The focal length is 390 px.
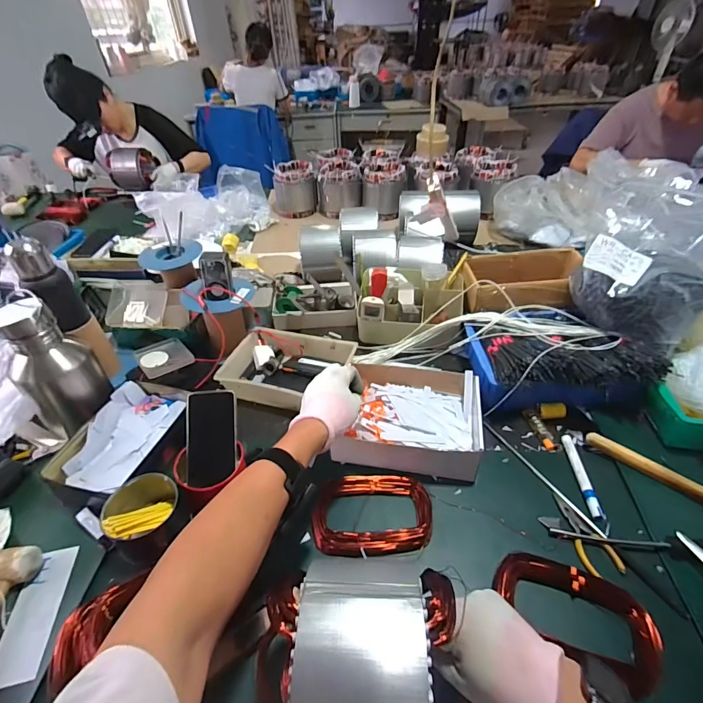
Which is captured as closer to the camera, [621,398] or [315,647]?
[315,647]

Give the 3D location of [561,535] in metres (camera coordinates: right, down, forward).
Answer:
(0.304, 0.266, 0.561)

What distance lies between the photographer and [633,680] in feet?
1.44

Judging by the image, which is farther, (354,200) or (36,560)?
(354,200)

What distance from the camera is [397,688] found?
0.29 m

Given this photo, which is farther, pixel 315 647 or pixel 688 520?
pixel 688 520

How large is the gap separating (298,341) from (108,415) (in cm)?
38.2

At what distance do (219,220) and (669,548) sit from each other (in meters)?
1.48

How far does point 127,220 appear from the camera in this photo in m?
1.64

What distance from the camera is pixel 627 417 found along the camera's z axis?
725 millimetres

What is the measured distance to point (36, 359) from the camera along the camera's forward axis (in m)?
0.65

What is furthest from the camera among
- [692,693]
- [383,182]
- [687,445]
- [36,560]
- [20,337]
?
[383,182]

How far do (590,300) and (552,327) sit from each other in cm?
8.0

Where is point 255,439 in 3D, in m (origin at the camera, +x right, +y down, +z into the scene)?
(-0.183, 0.168, 0.741)

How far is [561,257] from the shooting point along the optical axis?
0.95 metres

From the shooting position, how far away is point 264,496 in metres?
0.40

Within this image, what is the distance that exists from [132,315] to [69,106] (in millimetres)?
1226

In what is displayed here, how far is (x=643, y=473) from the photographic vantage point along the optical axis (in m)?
0.62

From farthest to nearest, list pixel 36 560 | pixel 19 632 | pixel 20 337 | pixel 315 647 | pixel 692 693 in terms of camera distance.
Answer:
pixel 20 337 > pixel 36 560 > pixel 19 632 > pixel 692 693 > pixel 315 647

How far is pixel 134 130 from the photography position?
69.16 inches

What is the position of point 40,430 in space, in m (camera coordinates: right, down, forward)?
(-0.601, 0.152, 0.751)

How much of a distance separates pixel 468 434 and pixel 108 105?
1916 millimetres

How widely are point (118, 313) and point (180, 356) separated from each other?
0.649ft
